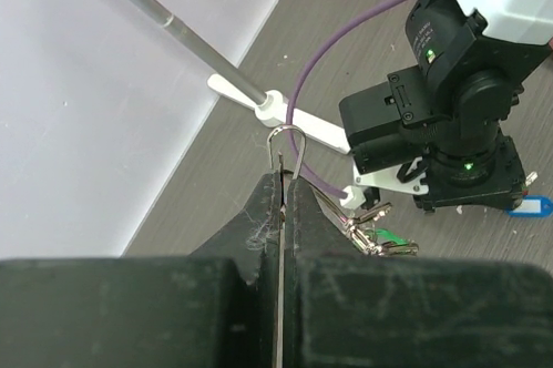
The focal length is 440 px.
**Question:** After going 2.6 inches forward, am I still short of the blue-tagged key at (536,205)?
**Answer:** yes

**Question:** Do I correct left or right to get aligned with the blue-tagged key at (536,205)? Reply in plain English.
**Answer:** Relative to the end effector, the blue-tagged key at (536,205) falls on the right.

